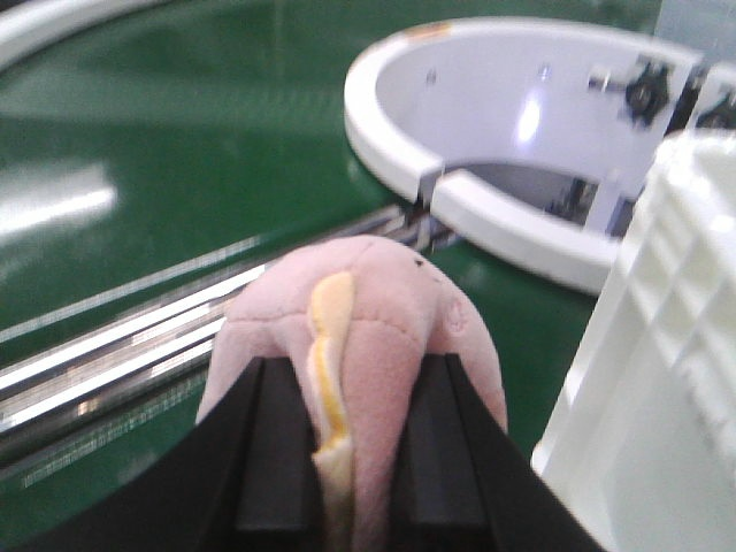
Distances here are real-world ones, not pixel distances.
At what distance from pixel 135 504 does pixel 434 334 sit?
65 millimetres

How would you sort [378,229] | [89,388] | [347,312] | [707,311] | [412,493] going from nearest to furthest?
1. [412,493]
2. [347,312]
3. [707,311]
4. [89,388]
5. [378,229]

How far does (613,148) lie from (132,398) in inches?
33.78

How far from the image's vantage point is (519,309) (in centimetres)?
47.9

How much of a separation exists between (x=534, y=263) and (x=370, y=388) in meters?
0.432

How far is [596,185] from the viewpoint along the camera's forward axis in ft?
3.309

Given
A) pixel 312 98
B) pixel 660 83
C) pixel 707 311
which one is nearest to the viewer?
pixel 707 311

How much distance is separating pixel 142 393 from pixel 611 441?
300 millimetres

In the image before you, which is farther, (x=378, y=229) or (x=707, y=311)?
(x=378, y=229)

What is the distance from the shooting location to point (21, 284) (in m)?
0.474

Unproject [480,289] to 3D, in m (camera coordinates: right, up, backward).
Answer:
(0.109, -0.033, -0.498)

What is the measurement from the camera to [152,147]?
660mm

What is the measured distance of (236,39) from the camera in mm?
942

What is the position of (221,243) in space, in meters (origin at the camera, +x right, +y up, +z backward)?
(-0.126, 0.008, -0.533)

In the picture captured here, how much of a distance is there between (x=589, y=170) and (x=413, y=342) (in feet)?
3.257

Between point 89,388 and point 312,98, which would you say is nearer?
point 89,388

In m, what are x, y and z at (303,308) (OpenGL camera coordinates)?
(-0.010, -0.011, -0.108)

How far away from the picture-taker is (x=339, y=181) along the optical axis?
625mm

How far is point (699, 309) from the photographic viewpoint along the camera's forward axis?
0.195 meters

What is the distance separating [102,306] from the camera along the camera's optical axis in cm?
46.2

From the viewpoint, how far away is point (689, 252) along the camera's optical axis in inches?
7.85

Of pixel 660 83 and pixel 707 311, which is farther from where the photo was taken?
pixel 660 83

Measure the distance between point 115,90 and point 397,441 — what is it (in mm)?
797
